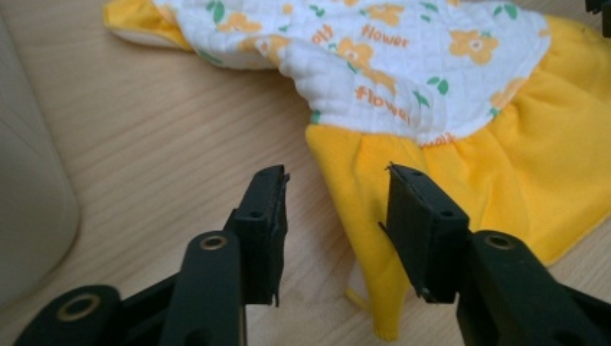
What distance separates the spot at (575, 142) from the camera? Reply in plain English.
The camera sees the spot at (575, 142) at a depth of 6.4 inches.
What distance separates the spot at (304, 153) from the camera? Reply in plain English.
The camera sees the spot at (304, 153) at a depth of 6.6 inches.
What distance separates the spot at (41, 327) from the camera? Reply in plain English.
The camera sees the spot at (41, 327) at a depth of 1.9 inches.
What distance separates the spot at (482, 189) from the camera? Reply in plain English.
The camera sees the spot at (482, 189) at a depth of 6.1 inches.
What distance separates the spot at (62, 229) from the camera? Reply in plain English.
The camera sees the spot at (62, 229) at a depth of 5.1 inches.
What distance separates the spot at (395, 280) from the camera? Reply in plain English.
The camera sees the spot at (395, 280) at a depth of 3.9 inches.
